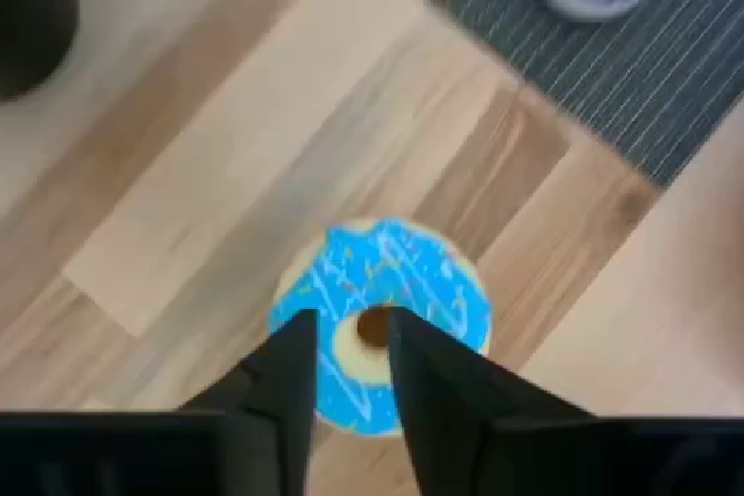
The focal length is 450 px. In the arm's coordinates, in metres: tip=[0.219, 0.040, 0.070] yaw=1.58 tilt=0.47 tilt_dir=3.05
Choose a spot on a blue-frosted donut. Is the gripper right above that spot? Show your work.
Blue-frosted donut: pixel (382, 266)
Going straight down, the gripper lands at: (338, 322)
Offset right in the image ≈ 0.015 m
Offset up in the image ≈ 0.020 m
Image right, in the arm's axes = (cos(yaw), sin(yaw)) = (cos(1.58), sin(1.58)) = (-0.009, 1.000)
Image up, in the arm's axes = (-sin(yaw), cos(yaw)) = (-1.000, -0.009)
Move = offset right × image right + offset up × image up = 0.015 × (-0.009, 1.000) + 0.020 × (-1.000, -0.009) = (-0.020, 0.015) m
New position = tip + move = (0.219, 0.040) + (-0.020, 0.015) = (0.199, 0.055) m
Distance to move = √((-0.020)² + 0.015²) = 0.025 m
Lined up (within 0.02 m)? 0.025 ≥ 0.02, so no
